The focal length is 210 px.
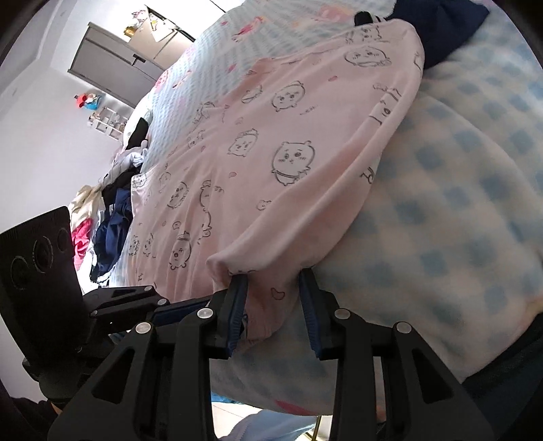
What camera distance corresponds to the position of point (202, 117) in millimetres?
339

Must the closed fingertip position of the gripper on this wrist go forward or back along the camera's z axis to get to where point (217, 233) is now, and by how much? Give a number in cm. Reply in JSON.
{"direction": "forward", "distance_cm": 5.4}

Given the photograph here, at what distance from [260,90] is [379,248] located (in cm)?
25.3

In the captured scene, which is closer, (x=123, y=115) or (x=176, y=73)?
(x=176, y=73)

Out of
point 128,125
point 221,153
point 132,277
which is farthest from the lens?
point 128,125

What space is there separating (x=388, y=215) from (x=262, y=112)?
0.604 ft

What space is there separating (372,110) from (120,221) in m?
0.499

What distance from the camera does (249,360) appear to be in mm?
131

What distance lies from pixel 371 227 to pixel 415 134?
62 millimetres

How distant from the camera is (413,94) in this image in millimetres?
94

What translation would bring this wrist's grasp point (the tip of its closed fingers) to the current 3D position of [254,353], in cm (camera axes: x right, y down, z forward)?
(-1.1, 6.0, 0.0)

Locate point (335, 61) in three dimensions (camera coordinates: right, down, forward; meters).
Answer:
(0.068, -0.163, 0.159)

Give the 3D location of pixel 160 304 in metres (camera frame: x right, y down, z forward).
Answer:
(-0.075, 0.057, 0.121)

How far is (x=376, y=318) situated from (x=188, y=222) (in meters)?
0.199

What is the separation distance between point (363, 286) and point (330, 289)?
2.0 centimetres

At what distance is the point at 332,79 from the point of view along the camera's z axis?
157 mm

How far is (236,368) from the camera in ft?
0.455

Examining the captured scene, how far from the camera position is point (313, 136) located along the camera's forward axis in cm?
14.8

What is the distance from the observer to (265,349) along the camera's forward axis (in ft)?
0.409

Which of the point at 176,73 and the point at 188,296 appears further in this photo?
the point at 176,73

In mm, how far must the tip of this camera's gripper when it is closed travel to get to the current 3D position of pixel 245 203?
69

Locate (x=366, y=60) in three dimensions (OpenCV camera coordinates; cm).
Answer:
(8.8, -14.5, 13.1)

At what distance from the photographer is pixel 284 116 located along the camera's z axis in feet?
0.618

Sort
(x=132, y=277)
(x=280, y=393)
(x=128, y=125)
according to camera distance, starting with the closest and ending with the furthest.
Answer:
1. (x=280, y=393)
2. (x=132, y=277)
3. (x=128, y=125)

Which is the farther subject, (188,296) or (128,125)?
(128,125)

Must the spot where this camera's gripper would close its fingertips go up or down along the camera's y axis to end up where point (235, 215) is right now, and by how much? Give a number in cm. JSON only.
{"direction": "up", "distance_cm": 4.2}

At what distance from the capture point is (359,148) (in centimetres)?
11.0
